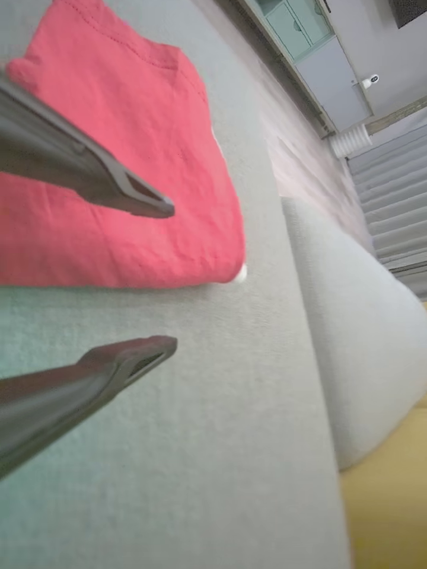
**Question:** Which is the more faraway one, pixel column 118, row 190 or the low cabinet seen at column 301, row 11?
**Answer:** the low cabinet seen at column 301, row 11

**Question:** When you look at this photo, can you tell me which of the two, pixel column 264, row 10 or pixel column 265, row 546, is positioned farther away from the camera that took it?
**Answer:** pixel column 264, row 10

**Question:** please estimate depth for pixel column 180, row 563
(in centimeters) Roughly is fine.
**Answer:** 16 cm

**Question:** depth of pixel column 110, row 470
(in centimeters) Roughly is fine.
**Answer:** 14 cm

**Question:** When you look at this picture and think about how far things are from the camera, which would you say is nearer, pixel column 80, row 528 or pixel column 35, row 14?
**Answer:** pixel column 80, row 528

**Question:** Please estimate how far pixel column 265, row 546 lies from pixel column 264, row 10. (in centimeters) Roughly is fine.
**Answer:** 255 cm

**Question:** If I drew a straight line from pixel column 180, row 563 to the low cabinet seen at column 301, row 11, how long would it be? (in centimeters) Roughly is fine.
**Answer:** 259 cm

